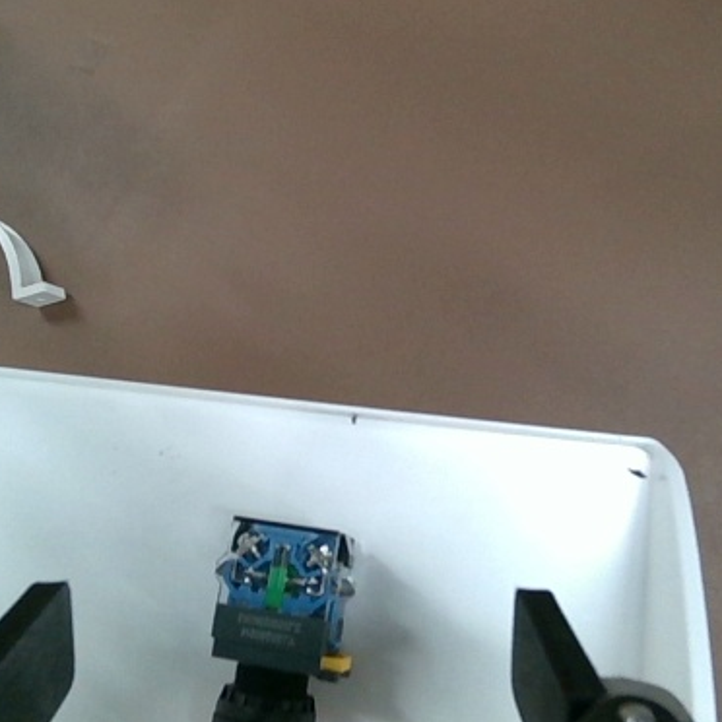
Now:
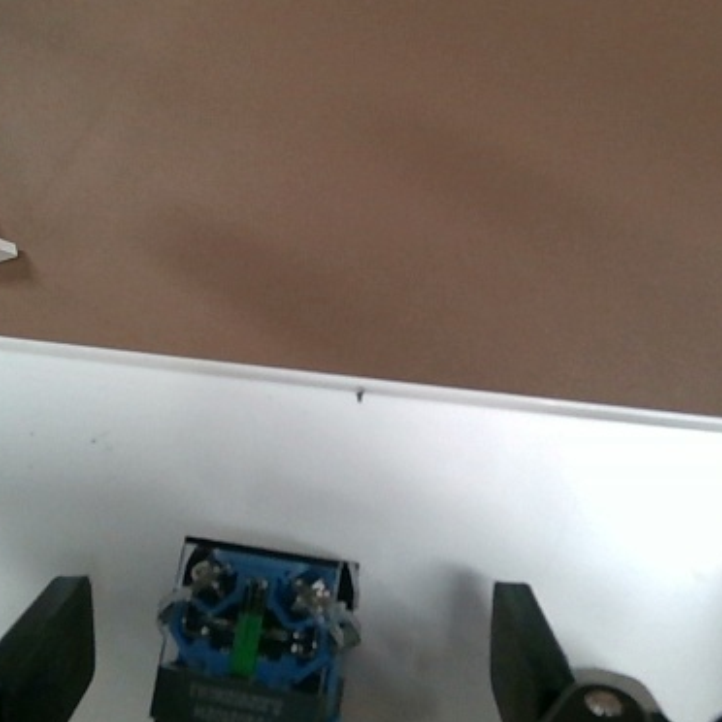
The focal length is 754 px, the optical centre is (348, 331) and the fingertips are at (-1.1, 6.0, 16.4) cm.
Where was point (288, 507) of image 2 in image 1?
[301, 503]
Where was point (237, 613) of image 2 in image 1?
[269, 567]
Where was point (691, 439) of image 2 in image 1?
[589, 449]
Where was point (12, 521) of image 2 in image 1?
[102, 513]
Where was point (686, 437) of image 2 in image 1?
[586, 448]
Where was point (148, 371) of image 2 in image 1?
[201, 402]
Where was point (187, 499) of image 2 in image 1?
[232, 493]
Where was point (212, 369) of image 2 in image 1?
[247, 401]
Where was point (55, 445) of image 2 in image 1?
[131, 458]
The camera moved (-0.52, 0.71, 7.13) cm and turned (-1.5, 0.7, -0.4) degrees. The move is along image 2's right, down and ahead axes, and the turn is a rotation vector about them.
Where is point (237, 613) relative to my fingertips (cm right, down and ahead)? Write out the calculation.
Same point in image 1: (269, 567)
Lens distortion: small
Without the rotation = (269, 567) rotated by (1.5, -0.7, 0.4) degrees = (259, 545)
Disparity in y = 545 - 613 = -68 px
Pixels from centre = 545 - 331 = 214 px
Depth = (focal length * move down - pixels from centre * move ahead) / disparity = (754 * 0.71 - 214 * 7.13) / (-68) = (535.34 - 1525.82) / (-68) = -990.48 / (-68) = 14.6 cm
Right of the camera = (x - centre x) * depth / focal length = (237 - 348) * 14.6 / 754 = -2.1 cm
Down from the camera = (y - centre y) * depth / focal length = (613 - 331) * 14.6 / 754 = 5.5 cm
From the fingertips = (right, down, depth) - fingertips = (-2.1, 5.5, 14.6) - (-1.1, 6.0, 16.4) = (-1.0, -0.5, -1.8) cm
Would the fingertips close on that exact spot? yes
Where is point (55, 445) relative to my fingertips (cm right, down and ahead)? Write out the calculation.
Same point in image 1: (131, 458)
Lens distortion: small
Without the rotation = (131, 458) rotated by (1.5, -0.7, 0.4) degrees = (121, 437)
Disparity in x = 121 - 55 = 66 px
Pixels from centre = 121 - 348 = -227 px
Depth = (focal length * move right - pixels from centre * move ahead) / disparity = (754 * (-0.52) - (-227) * 7.13) / 66 = (-392.08 - (-1618.51)) / 66 = 1226.43 / 66 = 18.6 cm
Right of the camera = (x - centre x) * depth / focal length = (55 - 348) * 18.6 / 754 = -7.2 cm
Down from the camera = (y - centre y) * depth / focal length = (445 - 331) * 18.6 / 754 = 2.8 cm
From the fingertips = (right, down, depth) - fingertips = (-7.2, 2.8, 18.6) - (-1.1, 6.0, 16.4) = (-6.1, -3.2, 2.2) cm
Would the fingertips close on that exact spot? no
